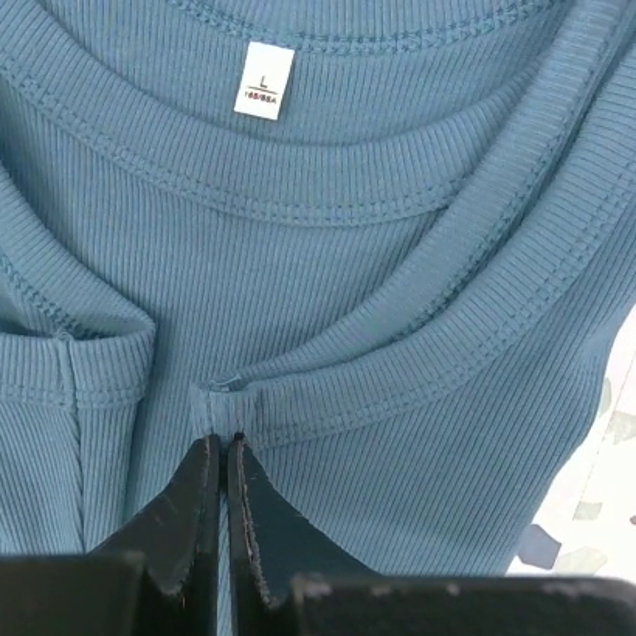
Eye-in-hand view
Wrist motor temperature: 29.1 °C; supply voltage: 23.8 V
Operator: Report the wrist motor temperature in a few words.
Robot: 29.1 °C
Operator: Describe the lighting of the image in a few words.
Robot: Bright and fairly even
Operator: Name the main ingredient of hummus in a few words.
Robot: Chickpeas
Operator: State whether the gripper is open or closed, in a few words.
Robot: Closed, tips nearly touching
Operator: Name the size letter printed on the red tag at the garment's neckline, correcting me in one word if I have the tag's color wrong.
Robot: White
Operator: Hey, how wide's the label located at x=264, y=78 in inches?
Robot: About 0.4in
